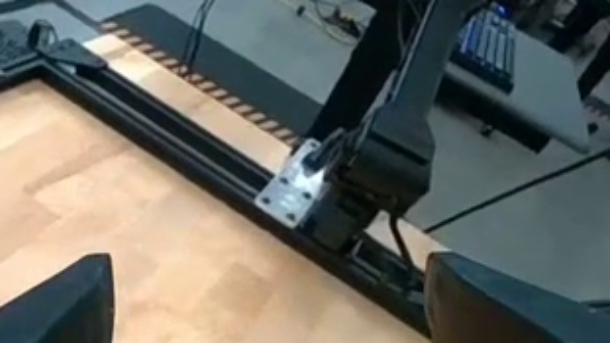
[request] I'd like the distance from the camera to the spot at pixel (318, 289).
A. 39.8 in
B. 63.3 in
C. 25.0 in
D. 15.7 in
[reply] C.
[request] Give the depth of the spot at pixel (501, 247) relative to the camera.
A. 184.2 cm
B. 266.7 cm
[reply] B.
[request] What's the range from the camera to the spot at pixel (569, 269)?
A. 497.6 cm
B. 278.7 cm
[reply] B.
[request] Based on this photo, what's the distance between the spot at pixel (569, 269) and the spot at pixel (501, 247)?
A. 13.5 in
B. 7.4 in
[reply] A.
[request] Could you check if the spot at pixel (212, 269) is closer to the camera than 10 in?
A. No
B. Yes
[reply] A.
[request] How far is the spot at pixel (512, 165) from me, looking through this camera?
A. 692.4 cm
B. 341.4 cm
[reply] B.
